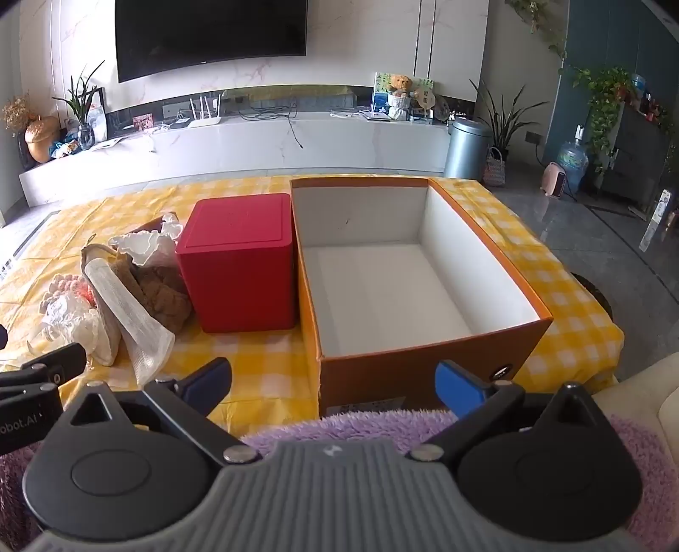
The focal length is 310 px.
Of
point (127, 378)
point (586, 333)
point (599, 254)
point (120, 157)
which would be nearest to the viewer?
point (127, 378)

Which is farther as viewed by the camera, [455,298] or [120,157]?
[120,157]

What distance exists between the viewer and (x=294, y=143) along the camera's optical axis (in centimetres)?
171.6

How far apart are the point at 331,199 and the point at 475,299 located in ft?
0.783

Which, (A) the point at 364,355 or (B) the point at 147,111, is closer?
(A) the point at 364,355

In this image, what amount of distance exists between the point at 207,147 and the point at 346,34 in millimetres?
1090

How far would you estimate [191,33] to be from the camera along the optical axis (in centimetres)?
126.3

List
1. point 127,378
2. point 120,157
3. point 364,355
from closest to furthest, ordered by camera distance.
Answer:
point 364,355, point 127,378, point 120,157

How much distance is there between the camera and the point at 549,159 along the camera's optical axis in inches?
82.79

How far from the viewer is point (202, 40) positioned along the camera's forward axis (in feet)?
4.306

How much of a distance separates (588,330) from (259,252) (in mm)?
485

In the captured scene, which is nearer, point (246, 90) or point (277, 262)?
point (277, 262)

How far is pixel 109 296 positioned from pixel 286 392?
21.7 centimetres

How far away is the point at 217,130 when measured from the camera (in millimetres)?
1592

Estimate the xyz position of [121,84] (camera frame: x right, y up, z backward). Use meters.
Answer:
(-1.408, 1.341, -1.428)

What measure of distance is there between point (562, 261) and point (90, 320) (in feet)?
5.632

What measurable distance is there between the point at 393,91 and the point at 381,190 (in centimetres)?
167.0

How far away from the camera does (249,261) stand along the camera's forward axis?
300 millimetres

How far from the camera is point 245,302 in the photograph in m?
0.332

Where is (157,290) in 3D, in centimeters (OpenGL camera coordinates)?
(-19.8, -0.4, -31.9)

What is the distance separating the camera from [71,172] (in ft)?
4.948

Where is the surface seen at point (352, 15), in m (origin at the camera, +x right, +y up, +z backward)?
(0.105, 1.626, -1.387)

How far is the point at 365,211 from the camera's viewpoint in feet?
1.531
